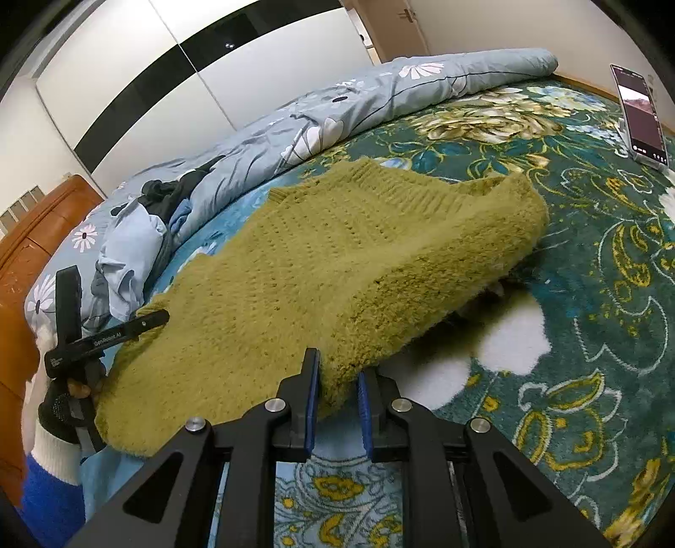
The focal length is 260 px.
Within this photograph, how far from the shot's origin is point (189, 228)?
456mm

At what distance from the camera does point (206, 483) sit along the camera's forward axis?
49mm

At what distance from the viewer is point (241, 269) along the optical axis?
0.235 m

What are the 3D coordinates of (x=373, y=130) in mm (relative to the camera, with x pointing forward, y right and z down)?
(389, 65, -279)

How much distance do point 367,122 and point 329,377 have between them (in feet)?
1.433

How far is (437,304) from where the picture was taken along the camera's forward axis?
0.374ft

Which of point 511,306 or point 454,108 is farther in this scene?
point 454,108

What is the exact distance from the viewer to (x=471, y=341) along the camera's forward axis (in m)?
0.131

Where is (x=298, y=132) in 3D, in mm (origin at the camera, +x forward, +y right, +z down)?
(412, -70, -291)

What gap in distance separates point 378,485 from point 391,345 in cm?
7.7

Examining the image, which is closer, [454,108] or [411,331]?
[411,331]

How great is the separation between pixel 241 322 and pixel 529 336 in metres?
0.195

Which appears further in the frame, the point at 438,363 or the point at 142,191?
the point at 142,191

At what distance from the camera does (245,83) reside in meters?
1.163

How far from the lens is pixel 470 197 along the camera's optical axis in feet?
0.523

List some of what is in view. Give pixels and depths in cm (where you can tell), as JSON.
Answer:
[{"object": "sweater", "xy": [338, 253], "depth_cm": 18.6}, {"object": "phone", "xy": [641, 113]}, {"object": "wooden headboard", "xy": [25, 253]}, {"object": "white wardrobe", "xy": [169, 63]}]

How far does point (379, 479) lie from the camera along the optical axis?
0.107 meters

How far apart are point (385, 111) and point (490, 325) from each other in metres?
0.414
